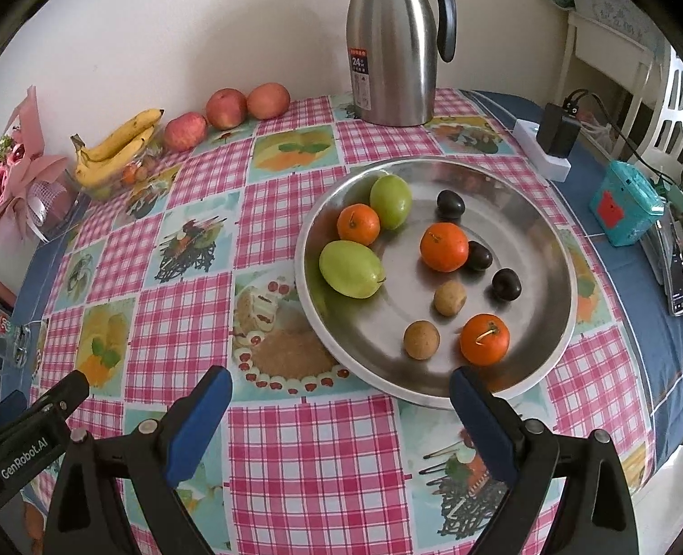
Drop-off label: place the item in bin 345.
Question: For my depth test, please say which of the power strip located at x=554, y=166 and the round steel plate located at x=543, y=234 is the farther object.
Answer: the power strip

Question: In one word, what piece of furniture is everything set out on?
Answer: Table

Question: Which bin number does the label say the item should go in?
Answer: The label says it should go in bin 345.

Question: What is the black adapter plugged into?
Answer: The black adapter is plugged into a white power strip.

Question: How far does the camera sit from the point at x=384, y=198? Measure in centimetres.
Answer: 23.1 cm

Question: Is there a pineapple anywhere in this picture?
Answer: No, there is no pineapple in the picture.

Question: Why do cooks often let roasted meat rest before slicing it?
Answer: Resting helps the meat hold on to its juices when it is cut.

